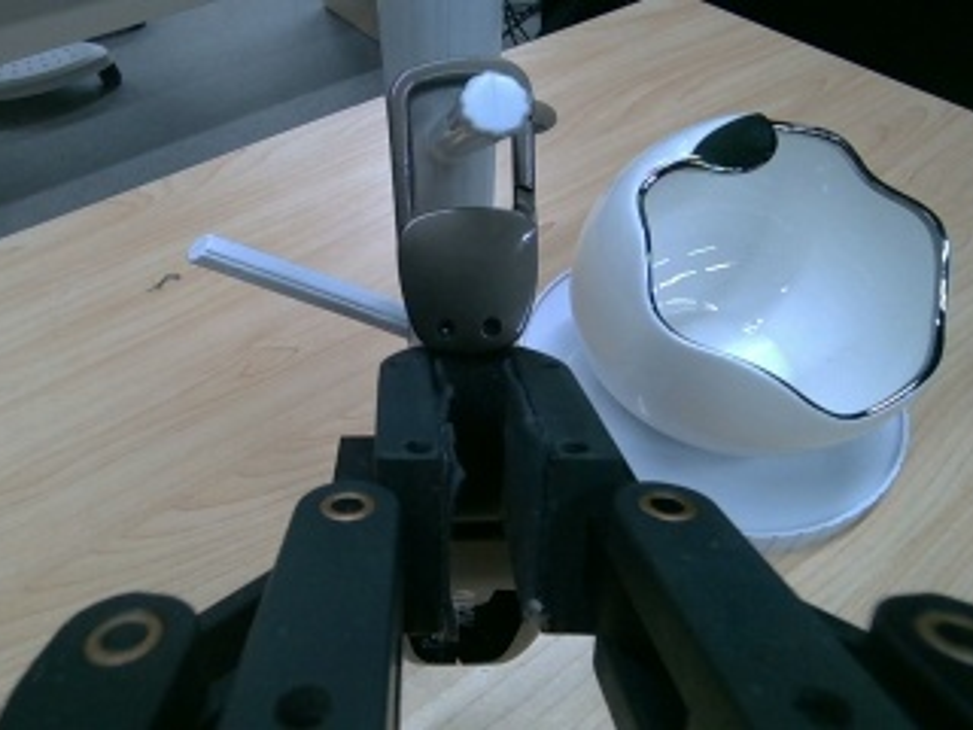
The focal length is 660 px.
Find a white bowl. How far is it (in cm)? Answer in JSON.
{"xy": [761, 269], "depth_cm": 29.8}
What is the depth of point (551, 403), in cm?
9.2
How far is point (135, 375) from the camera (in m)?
0.332
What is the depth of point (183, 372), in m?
0.331
